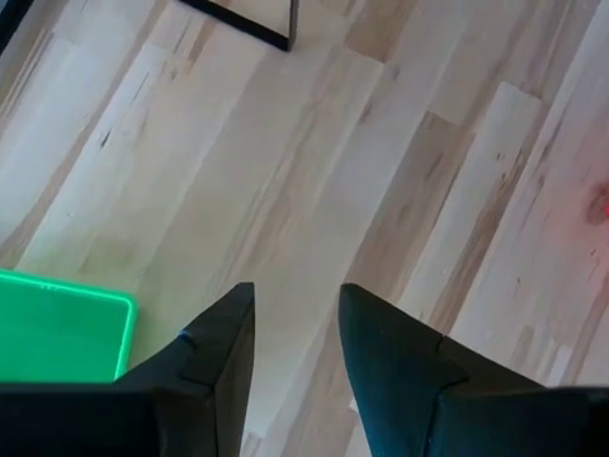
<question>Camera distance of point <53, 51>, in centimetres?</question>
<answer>30.7 cm.</answer>
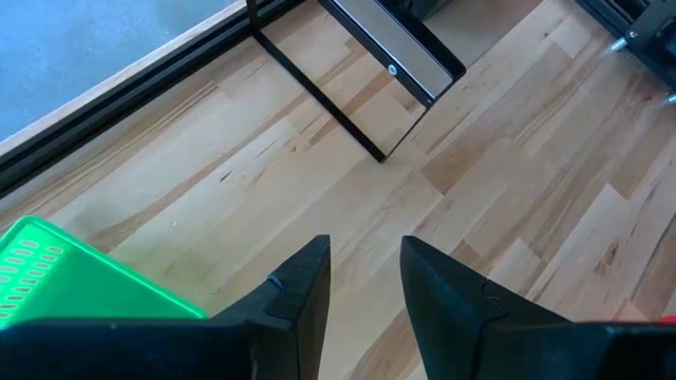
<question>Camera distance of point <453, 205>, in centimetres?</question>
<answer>36.8 cm.</answer>
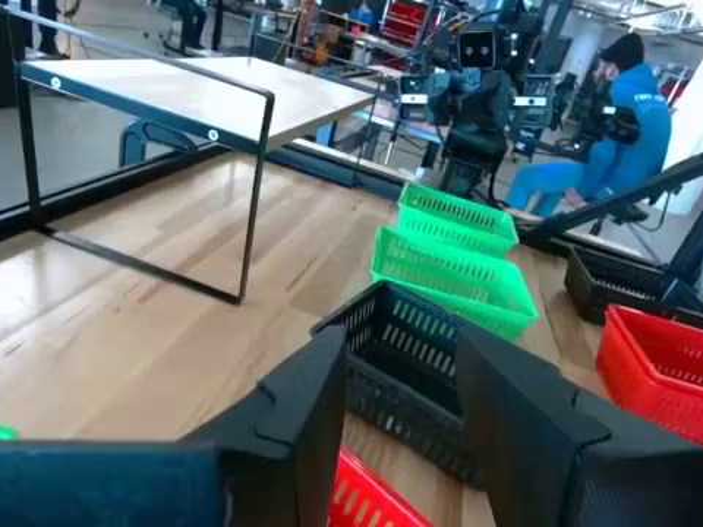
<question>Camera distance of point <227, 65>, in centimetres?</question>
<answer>60.8 cm.</answer>
